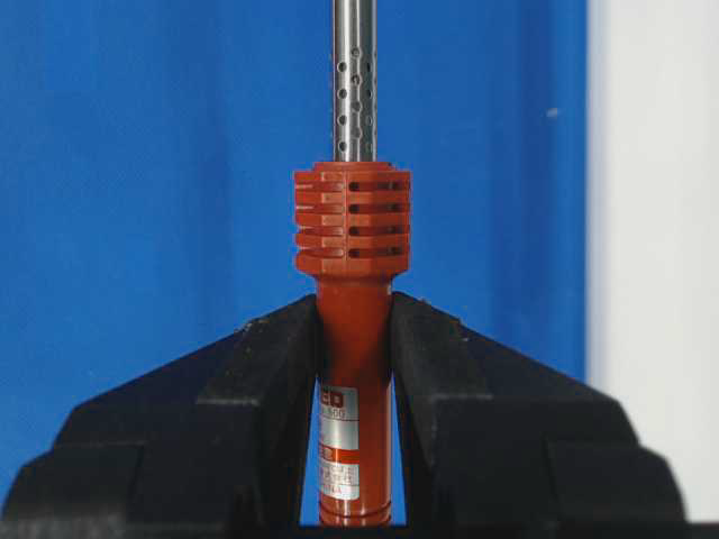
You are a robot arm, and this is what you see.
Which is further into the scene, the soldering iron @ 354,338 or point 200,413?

soldering iron @ 354,338

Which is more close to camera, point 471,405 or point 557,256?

point 471,405

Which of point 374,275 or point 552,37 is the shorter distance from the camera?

point 374,275

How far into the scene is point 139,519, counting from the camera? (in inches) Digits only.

2.7

